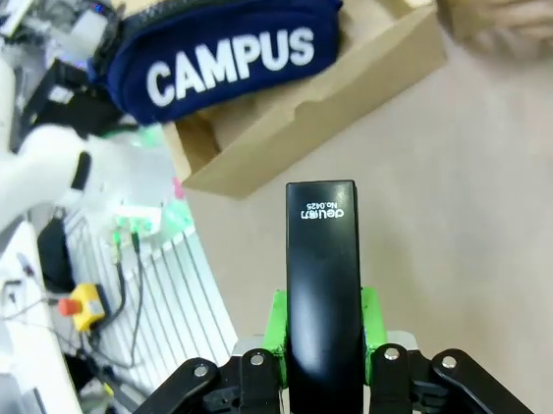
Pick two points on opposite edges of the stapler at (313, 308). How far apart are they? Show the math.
Real size ≈ 2.6 cm
Opposite edges: (287, 309), (361, 308)
Size in pixels = sqrt((361 - 287)^2 + (309 - 308)^2) = 74 px
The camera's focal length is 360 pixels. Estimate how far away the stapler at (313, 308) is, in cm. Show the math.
Distance = focal length * real size / size in pixels = 360 * 2.6 / 74 = 12.6 cm
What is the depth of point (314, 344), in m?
0.119
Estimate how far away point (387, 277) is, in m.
0.292
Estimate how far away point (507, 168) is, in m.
0.255
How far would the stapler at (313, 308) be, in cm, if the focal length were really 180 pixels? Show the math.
Distance = focal length * real size / size in pixels = 180 * 2.6 / 74 = 6.3 cm
